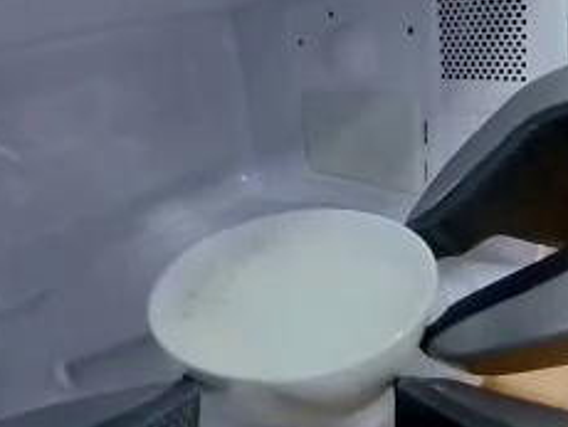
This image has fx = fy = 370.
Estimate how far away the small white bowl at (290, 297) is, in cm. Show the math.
True size ~ 8.3 cm
Edges: (160, 345), (439, 289)
Apparent size = sqrt((439 - 160)**2 + (345 - 289)**2) = 285 px
Depth = focal length * true size / apparent size = 370 * 8.3 / 285 = 10.8 cm
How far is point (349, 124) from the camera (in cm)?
26.4
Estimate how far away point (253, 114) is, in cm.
34.1
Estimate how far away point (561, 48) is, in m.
0.150
